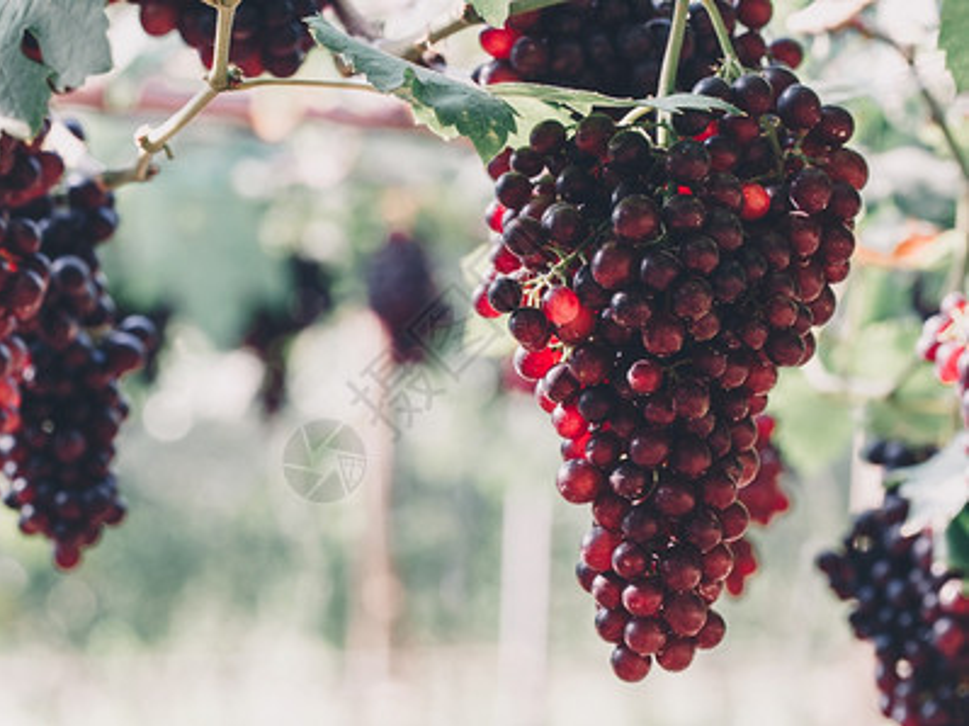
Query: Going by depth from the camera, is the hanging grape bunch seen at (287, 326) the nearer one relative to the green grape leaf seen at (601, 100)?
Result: No.
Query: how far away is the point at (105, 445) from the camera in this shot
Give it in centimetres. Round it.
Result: About 103 cm.
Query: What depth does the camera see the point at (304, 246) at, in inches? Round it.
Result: Maybe 93 in.
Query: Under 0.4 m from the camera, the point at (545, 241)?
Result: No.
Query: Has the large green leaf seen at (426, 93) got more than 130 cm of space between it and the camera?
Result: No.
